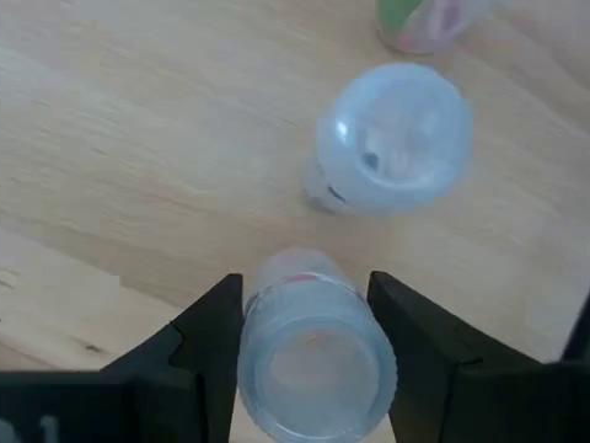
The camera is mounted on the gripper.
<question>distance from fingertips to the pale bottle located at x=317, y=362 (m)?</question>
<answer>0.031</answer>
